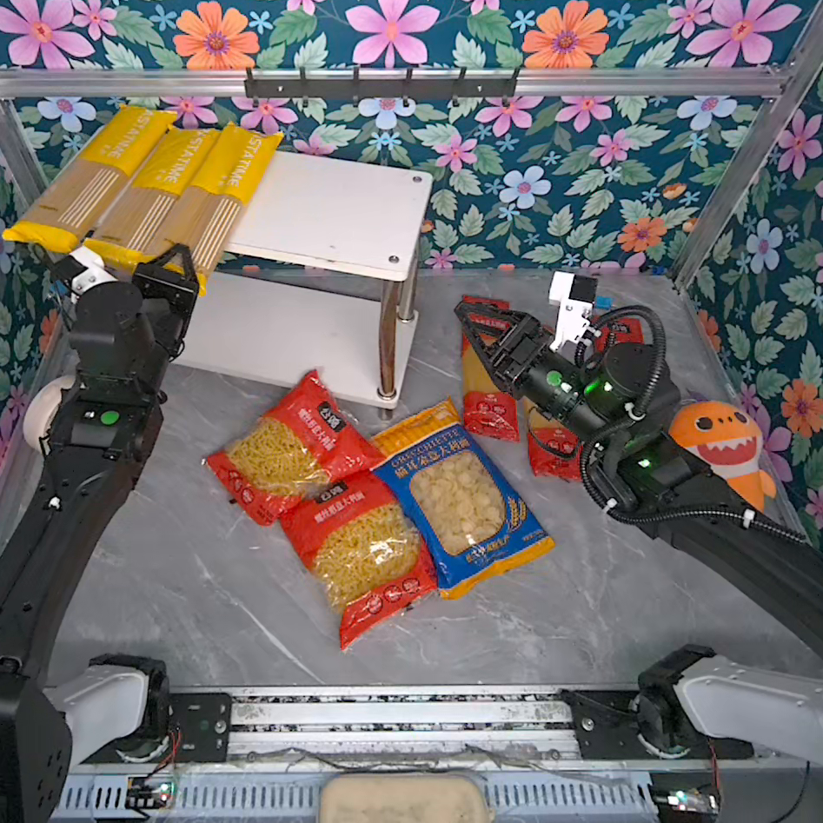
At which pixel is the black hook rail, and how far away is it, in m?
(503, 88), 0.937 m
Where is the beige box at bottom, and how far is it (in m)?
(344, 797), 0.674 m
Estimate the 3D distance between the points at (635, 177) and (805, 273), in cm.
30.1
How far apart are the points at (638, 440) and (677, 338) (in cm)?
63.1
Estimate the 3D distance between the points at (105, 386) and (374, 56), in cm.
63.3
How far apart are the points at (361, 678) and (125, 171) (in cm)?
72.4
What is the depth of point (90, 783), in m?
0.730
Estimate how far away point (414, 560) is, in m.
0.832
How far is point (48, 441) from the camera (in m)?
0.540
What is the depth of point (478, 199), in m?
1.140
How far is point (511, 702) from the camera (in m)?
0.784
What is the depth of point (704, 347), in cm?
118.4
